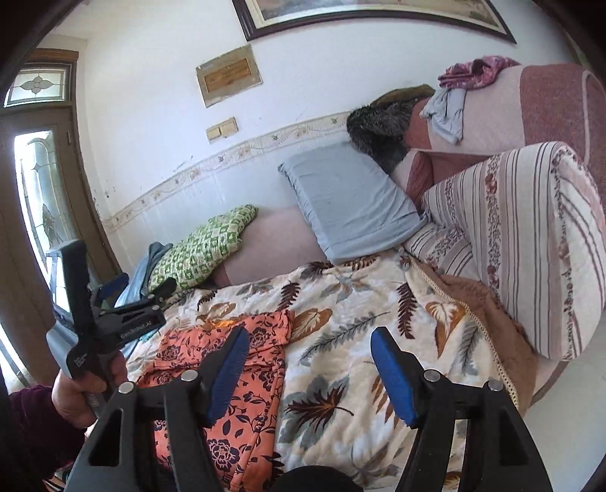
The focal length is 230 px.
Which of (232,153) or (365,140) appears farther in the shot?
(232,153)

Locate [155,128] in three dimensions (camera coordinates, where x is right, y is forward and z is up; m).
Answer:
(-0.885, 0.972, 0.808)

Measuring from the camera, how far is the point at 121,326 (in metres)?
0.157

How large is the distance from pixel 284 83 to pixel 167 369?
1.296 m

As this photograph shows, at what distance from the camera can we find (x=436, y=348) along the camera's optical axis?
15.37 inches

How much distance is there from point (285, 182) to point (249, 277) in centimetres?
51.6

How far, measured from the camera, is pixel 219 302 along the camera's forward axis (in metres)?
0.862

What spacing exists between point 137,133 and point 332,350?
1.563m

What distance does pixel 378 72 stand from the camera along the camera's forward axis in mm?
845

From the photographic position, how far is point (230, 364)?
9.3cm

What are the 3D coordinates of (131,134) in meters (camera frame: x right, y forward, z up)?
(-1.100, 0.967, 0.829)

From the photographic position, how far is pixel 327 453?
286 mm

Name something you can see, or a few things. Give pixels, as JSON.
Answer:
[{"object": "dark red sleeve", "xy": [30, 435]}]

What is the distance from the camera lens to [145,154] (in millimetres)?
1037

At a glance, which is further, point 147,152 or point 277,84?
point 147,152

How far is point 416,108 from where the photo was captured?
678 millimetres

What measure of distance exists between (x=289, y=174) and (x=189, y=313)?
2.349ft
